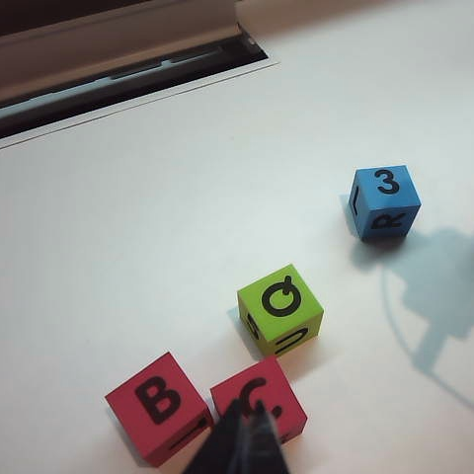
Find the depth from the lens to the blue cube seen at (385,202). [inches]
16.3

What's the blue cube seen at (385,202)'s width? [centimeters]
7.1

